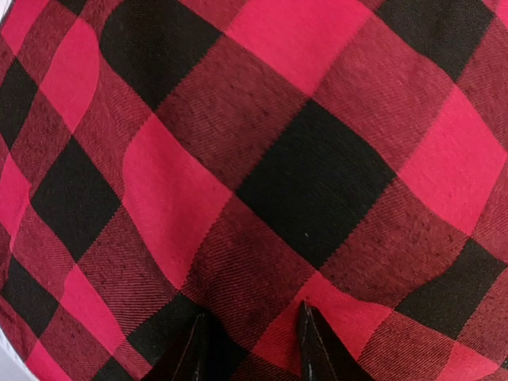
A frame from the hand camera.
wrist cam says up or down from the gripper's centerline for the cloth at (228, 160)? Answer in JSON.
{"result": "up"}

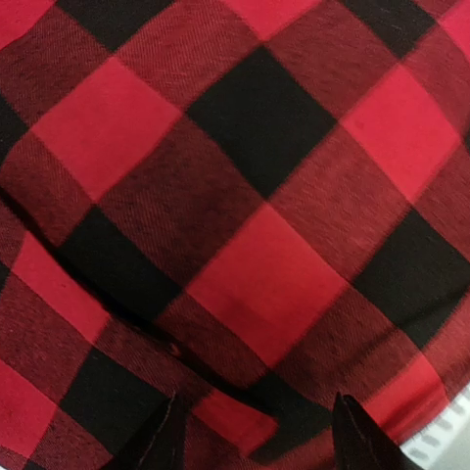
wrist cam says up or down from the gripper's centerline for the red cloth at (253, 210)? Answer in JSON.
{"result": "up"}

